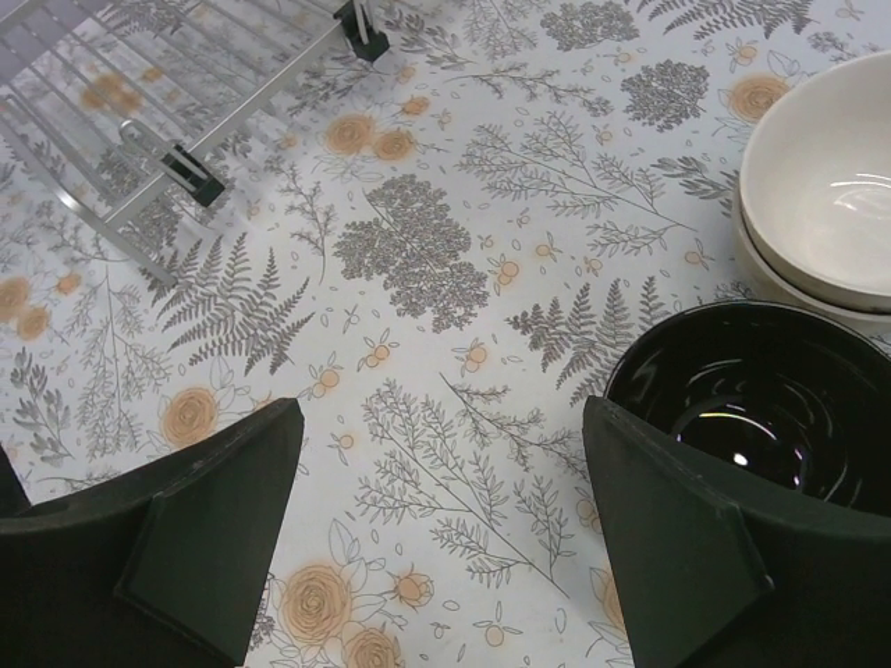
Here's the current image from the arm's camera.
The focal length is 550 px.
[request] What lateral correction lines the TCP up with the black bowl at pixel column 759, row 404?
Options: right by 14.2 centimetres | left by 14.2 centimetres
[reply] right by 14.2 centimetres
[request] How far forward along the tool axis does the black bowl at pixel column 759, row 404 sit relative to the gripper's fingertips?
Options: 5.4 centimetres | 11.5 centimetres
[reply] 5.4 centimetres
